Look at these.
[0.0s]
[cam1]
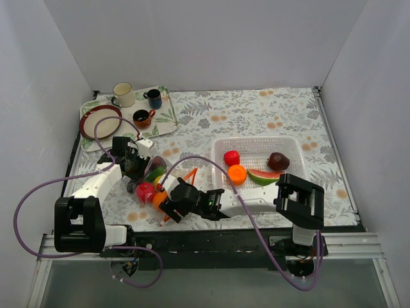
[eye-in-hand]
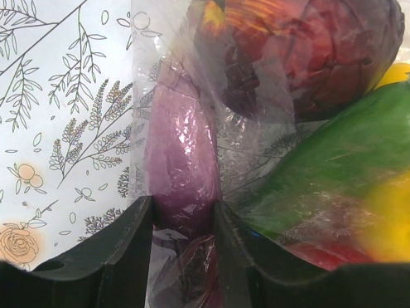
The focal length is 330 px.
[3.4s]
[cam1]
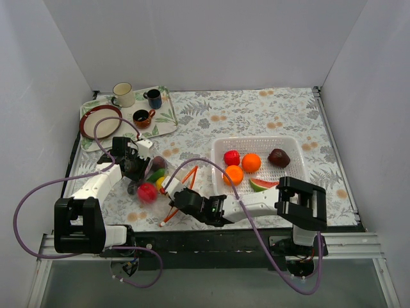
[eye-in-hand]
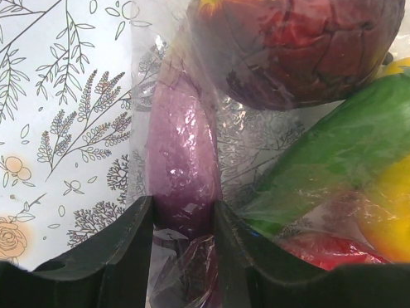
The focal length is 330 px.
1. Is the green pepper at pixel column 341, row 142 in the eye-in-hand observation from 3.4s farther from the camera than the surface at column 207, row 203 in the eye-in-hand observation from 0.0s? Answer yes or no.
No.
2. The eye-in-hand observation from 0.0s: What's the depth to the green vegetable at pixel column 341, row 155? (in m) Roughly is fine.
0.13
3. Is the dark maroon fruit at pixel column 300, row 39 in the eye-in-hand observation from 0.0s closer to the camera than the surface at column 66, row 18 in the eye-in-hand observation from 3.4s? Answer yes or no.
Yes.
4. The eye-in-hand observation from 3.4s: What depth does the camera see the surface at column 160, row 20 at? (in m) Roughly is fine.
0.15
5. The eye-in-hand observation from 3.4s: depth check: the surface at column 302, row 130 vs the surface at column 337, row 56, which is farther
surface at column 302, row 130
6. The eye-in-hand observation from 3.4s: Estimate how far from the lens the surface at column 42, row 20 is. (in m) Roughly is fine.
0.15
